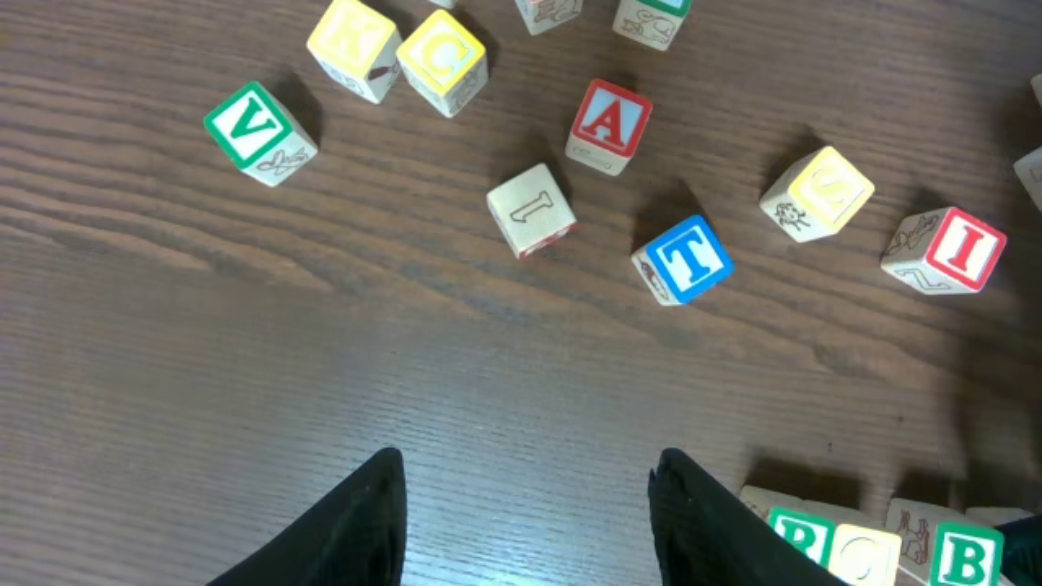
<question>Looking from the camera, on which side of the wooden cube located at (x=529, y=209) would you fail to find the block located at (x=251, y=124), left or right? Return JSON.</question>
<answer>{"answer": "right"}</answer>
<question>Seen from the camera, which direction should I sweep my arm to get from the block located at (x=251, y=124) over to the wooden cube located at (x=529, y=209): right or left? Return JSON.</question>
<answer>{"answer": "right"}</answer>
